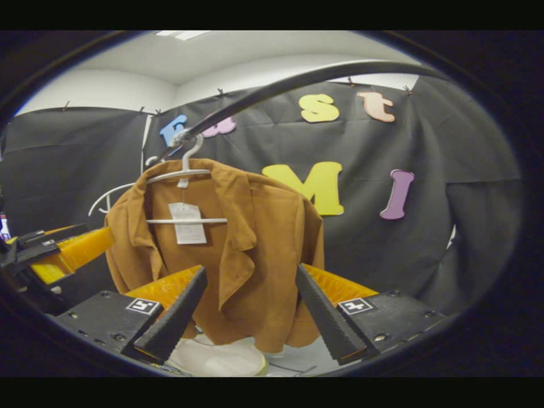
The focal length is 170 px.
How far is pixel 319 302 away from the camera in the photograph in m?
0.08

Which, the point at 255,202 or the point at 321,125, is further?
the point at 321,125

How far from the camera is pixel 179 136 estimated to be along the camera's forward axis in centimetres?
20.8

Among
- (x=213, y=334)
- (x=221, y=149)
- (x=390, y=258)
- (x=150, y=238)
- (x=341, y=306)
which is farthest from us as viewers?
(x=221, y=149)

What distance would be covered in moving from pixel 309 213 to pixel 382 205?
0.53 meters

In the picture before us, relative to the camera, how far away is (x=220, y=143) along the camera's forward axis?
0.80 meters

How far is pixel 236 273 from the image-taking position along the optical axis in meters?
0.22

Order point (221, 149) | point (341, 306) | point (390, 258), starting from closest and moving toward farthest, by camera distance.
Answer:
point (341, 306) → point (390, 258) → point (221, 149)

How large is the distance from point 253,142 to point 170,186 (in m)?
0.60

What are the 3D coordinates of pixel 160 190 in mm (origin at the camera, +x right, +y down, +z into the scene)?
(-173, -29, 228)

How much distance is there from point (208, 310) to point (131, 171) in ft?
3.08

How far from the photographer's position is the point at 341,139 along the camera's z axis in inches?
24.29

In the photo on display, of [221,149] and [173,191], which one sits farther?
[221,149]

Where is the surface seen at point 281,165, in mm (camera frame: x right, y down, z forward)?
(46, -191, 729)

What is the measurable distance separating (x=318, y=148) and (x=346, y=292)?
67.3 cm

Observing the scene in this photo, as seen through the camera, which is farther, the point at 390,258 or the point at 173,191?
the point at 390,258

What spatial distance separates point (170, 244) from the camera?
0.23 metres

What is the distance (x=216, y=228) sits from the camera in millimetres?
247

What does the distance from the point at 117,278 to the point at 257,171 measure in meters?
0.71

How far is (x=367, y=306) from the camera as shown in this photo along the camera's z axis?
0.06 metres

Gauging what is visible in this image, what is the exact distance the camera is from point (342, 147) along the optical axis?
622 millimetres

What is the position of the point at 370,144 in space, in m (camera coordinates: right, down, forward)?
(0.418, -0.287, 0.565)

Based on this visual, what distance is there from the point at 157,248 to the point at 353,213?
2.197 feet
